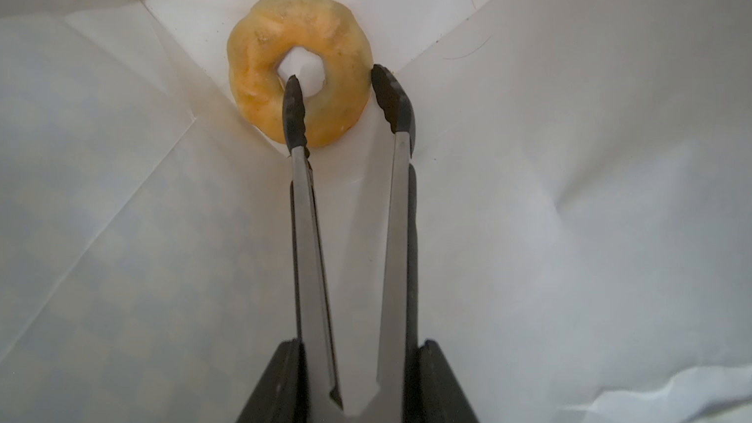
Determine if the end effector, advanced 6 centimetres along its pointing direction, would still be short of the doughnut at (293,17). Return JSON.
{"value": true}
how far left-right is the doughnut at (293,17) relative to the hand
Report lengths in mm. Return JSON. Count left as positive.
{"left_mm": 32}
